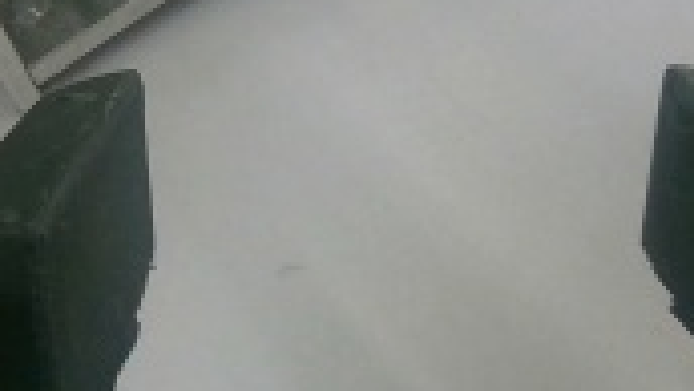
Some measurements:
The camera's distance to pixel (691, 151) comes out to 9 cm.
The distance from pixel (691, 151) to pixel (599, 296) is 9 cm.
Pixel (599, 296) is at a depth of 18 cm.
A straight line from pixel (635, 288) to pixel (54, 6) would be 15 cm long.
The depth at pixel (389, 179) is 20 cm.
Pixel (683, 58) lies at a distance from pixel (389, 179) of about 8 cm.
Weighing pixel (312, 22) against pixel (635, 288) for camera distance, the nearer is pixel (635, 288).
Pixel (54, 6) sits 21 cm from the camera.
